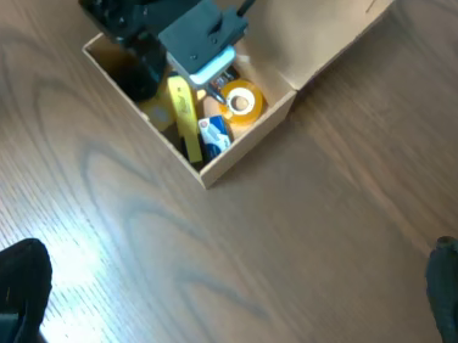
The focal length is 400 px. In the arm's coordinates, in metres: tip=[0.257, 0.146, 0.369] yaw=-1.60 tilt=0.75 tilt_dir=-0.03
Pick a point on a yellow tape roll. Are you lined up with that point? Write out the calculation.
Yellow tape roll: at (243, 107)
Going straight down, the gripper lands at: (230, 260)
Gap right in the image: about 0.014 m
Gap up in the image: about 0.181 m
Image right, in the arm's axes = (cos(yaw), sin(yaw)) = (cos(-1.60), sin(-1.60)) = (-0.029, -1.000)
Image up, in the arm's axes = (-sin(yaw), cos(yaw)) = (1.000, -0.029)
Move = gap right * image right + gap up * image up = 0.014 * (-0.029, -1.000) + 0.181 * (1.000, -0.029) = (0.181, -0.019) m
New position = tip + move = (0.257, 0.146) + (0.181, -0.019) = (0.438, 0.127) m
Distance to move = sqrt(0.181^2 + (-0.019)^2) = 0.182 m
Lined up (within 0.02 m)? 0.182 >= 0.02, so no
